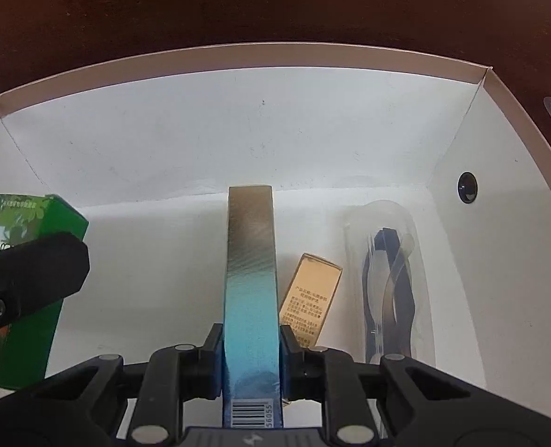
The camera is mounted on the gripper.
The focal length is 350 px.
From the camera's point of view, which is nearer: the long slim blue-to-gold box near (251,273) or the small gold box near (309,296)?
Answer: long slim blue-to-gold box
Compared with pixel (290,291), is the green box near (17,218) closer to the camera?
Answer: yes
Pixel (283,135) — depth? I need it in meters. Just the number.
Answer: 0.205
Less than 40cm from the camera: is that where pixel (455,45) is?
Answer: yes
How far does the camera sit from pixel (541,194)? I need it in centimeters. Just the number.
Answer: 13.7
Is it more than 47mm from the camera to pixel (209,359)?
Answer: yes
